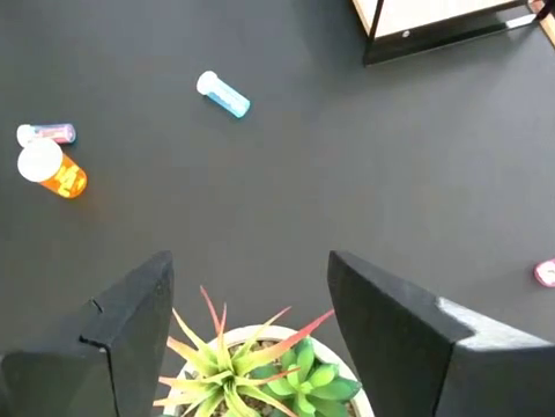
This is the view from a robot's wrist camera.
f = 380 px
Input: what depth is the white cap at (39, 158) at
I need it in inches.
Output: About 15.4 in.
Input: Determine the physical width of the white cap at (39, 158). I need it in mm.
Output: Somewhere near 47 mm.
